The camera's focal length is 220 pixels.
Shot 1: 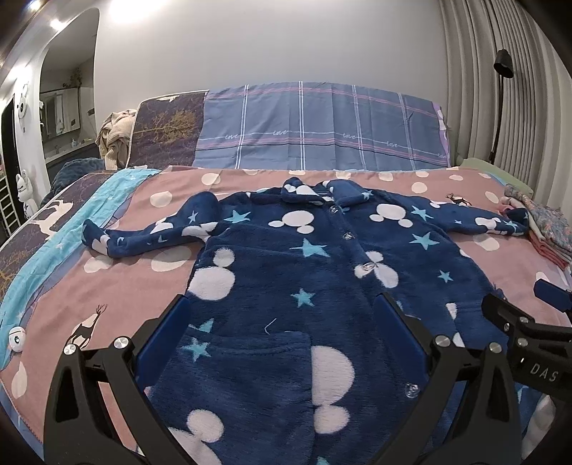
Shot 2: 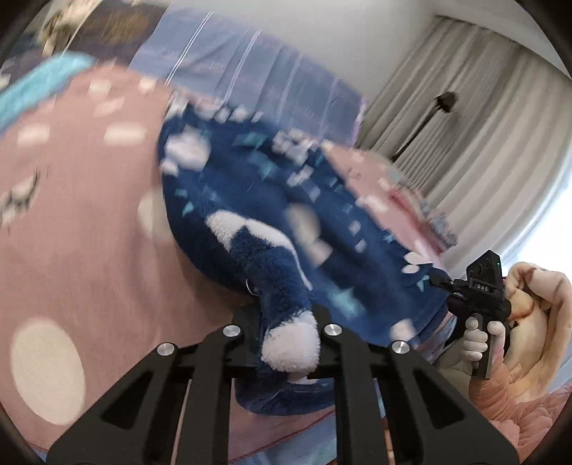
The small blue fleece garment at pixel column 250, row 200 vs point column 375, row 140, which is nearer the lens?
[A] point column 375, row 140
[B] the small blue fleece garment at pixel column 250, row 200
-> [B] the small blue fleece garment at pixel column 250, row 200
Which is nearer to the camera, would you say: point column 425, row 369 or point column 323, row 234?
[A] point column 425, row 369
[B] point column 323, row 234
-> [A] point column 425, row 369
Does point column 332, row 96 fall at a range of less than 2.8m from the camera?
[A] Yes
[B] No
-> [A] Yes
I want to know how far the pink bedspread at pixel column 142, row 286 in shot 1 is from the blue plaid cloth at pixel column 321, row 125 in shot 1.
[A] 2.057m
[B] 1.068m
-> [B] 1.068m
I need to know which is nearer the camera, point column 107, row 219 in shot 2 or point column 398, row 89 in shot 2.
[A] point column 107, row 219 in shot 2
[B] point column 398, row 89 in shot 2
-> [A] point column 107, row 219 in shot 2
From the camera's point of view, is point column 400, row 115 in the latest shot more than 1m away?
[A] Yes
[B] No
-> [A] Yes
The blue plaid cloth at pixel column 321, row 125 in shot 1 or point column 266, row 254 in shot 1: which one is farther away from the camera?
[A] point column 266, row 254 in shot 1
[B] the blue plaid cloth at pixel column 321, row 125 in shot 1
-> [B] the blue plaid cloth at pixel column 321, row 125 in shot 1
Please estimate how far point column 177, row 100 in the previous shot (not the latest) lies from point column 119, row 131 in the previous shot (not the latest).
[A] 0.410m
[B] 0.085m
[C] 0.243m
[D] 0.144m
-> [A] 0.410m
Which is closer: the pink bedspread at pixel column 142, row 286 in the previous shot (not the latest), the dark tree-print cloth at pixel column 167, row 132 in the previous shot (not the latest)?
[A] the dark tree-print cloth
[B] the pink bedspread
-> [B] the pink bedspread
